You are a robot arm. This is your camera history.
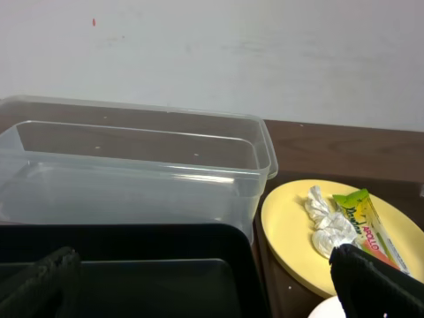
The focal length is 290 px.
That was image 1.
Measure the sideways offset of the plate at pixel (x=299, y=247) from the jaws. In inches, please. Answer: 4 inches to the right
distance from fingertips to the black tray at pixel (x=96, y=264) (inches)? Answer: 9 inches
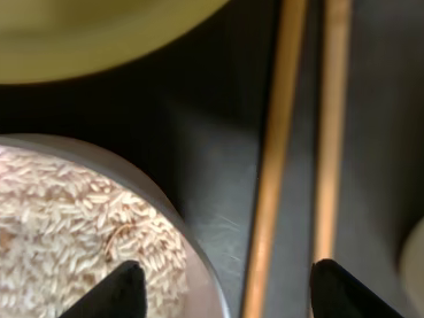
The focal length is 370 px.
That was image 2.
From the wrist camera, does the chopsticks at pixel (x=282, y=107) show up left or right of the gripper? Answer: right
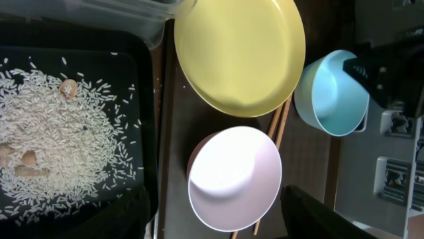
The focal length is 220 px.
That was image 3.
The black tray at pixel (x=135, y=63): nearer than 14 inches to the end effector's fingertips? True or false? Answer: true
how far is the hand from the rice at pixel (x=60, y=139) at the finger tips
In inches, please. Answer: 7 inches
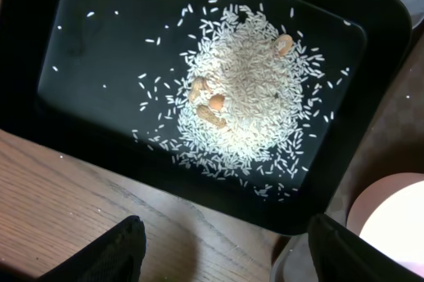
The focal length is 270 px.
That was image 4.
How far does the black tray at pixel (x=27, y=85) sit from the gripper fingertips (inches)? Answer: 9 inches
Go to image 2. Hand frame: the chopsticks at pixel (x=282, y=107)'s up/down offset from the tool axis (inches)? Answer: 1 inch up
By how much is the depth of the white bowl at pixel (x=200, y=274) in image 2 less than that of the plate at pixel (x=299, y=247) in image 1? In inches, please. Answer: 7 inches
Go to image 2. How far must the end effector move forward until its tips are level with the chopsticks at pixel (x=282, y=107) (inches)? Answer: 2 inches
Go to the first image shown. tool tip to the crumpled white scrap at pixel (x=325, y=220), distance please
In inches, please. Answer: 10 inches
